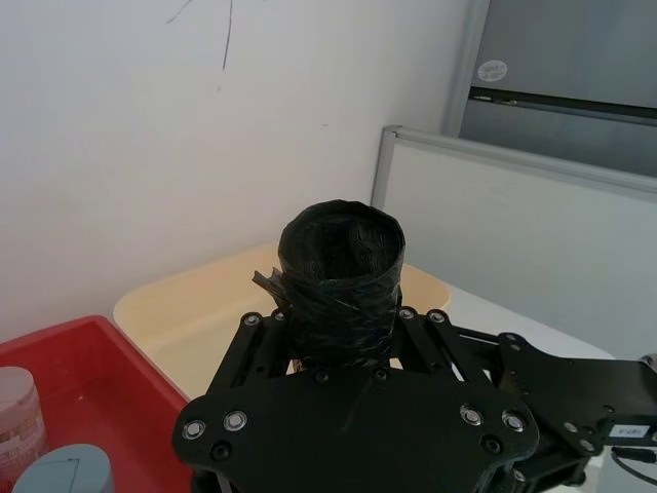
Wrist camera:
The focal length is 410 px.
Input: please estimate depth for the spot at pixel [356, 232]
Output: 15.6 cm
Input: please estimate depth for the spot at pixel [46, 376]
Output: 38.5 cm
Input: please estimate depth for the spot at pixel [58, 156]
Output: 38.1 cm
Input: please estimate depth for the spot at pixel [286, 320]
Output: 15.8 cm
Input: please estimate depth for the spot at pixel [382, 308]
Output: 14.0 cm
Input: please estimate depth for the spot at pixel [566, 255]
Output: 68.8 cm
Input: How far away from the viewer does the spot at pixel [218, 213] sit?
Output: 55.9 cm
